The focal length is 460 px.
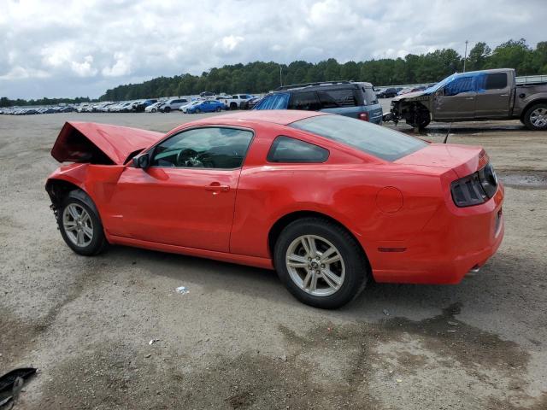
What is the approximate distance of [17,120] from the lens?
48.9m

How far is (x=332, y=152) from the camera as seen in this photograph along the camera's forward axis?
3.62m

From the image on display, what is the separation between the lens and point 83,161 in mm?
5512

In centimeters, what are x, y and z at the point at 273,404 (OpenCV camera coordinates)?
(0, 116, 269)

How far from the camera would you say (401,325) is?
3459mm

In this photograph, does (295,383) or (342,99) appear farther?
(342,99)

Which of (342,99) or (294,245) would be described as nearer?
(294,245)

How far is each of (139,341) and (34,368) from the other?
2.32 ft

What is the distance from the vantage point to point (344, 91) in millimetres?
11844

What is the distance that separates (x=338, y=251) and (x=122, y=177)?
2.45 m

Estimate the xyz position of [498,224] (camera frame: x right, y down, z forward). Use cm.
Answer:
(177, 15, 366)

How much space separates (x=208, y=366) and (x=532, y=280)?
2849 mm

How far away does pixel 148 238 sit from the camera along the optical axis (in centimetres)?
468

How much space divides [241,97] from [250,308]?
4915 cm

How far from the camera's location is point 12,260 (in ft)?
17.7

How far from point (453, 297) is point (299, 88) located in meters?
9.49

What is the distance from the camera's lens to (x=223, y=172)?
161 inches

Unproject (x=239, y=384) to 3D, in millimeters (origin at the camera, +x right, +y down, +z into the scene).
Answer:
(-209, 1116, 2885)

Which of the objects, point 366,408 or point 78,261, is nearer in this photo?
point 366,408

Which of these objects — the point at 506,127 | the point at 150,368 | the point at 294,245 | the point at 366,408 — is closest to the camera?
the point at 366,408

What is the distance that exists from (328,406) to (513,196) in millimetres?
5392

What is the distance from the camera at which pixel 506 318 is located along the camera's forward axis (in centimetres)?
345

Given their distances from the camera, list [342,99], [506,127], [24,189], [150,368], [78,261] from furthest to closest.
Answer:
[506,127] > [342,99] > [24,189] > [78,261] > [150,368]
